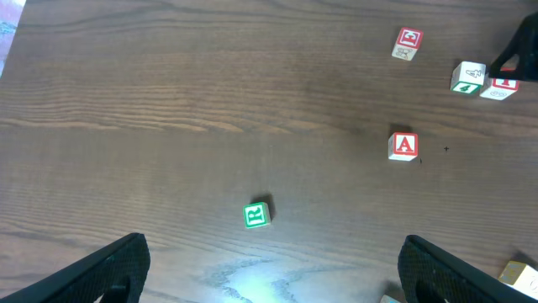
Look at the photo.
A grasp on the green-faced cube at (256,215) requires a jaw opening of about 0.034 meters.
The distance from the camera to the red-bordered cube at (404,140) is 0.353 meters.
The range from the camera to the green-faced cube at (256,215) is 0.363 meters.
